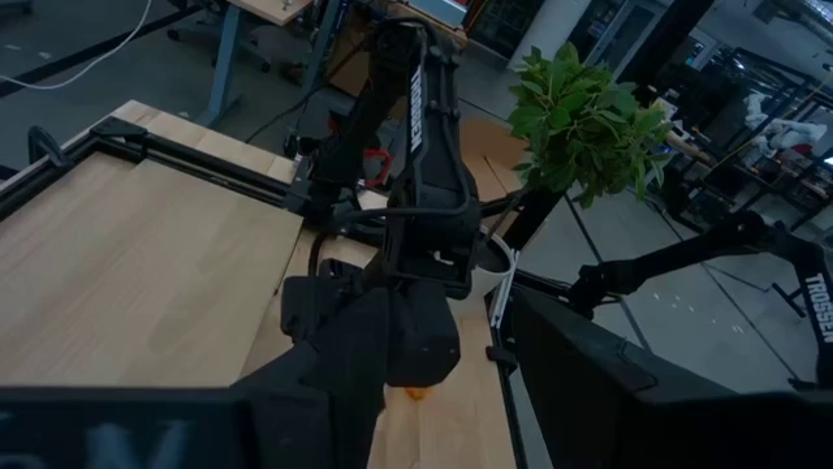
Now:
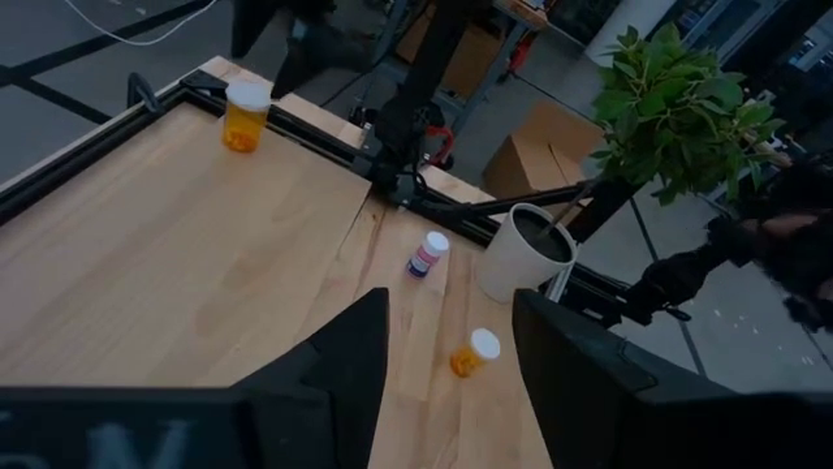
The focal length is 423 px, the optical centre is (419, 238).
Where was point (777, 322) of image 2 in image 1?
[708, 298]
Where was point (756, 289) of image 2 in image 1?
[688, 270]
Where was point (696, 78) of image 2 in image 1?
[595, 91]
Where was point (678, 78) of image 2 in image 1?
[580, 92]
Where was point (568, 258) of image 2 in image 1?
[506, 268]
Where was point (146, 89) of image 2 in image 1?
[50, 142]
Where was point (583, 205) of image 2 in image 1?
[520, 209]
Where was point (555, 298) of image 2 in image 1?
[501, 307]
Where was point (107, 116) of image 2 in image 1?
[12, 170]
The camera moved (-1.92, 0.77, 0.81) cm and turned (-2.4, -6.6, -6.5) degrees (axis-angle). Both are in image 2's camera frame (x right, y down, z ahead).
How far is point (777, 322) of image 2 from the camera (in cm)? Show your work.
Match in image 1: (708, 298)
Lens distortion: small
Without the rotation = (708, 298) rotated by (2.4, 6.6, 6.5) degrees = (775, 323)
Shift in x = 775 - 777 = -2 px, too small to triangulate
Depth ≈ 353.7 cm
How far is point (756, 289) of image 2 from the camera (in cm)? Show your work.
Match in image 1: (688, 270)
Lens distortion: small
Without the rotation = (688, 270) rotated by (2.4, 6.6, 6.5) degrees = (756, 290)
Shift in y = 290 - 289 = 1 px, too small to triangulate
Depth ≈ 379.5 cm
